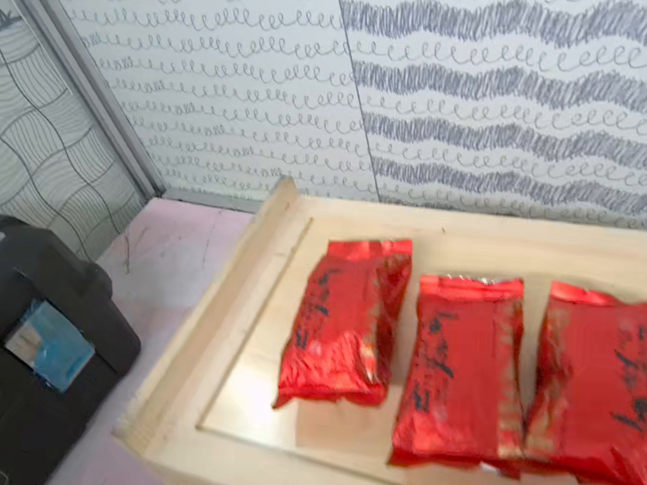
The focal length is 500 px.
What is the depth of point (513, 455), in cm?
19.6
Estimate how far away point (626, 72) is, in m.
0.42
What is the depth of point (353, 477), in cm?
21.7
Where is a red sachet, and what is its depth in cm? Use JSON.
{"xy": [344, 327], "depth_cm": 23.4}
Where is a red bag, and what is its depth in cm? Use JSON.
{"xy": [457, 420], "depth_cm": 20.5}
